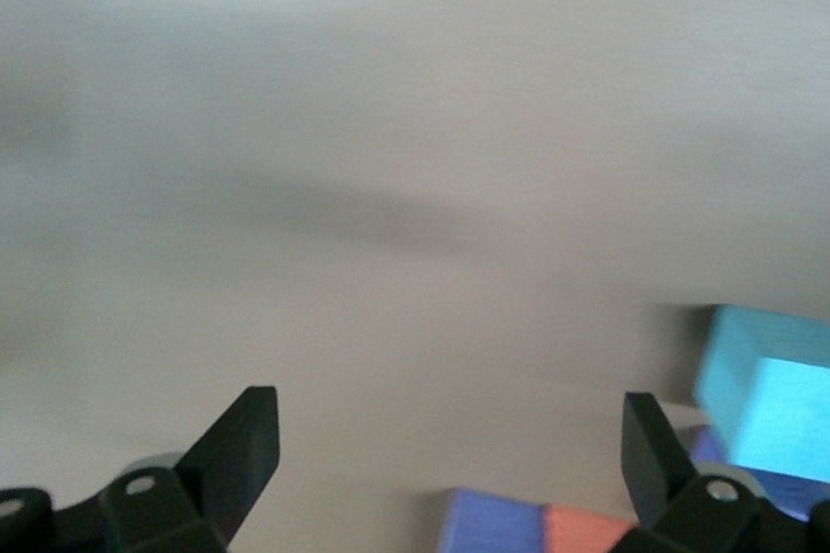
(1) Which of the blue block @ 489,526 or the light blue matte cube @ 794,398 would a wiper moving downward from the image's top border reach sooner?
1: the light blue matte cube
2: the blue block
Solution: 1
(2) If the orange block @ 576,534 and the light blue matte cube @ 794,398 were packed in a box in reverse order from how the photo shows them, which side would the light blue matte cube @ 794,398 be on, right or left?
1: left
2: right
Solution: 1
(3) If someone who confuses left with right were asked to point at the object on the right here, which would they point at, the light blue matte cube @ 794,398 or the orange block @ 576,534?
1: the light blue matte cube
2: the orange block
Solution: 2
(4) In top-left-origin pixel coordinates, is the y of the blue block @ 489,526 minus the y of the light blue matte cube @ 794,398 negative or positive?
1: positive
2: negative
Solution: 1
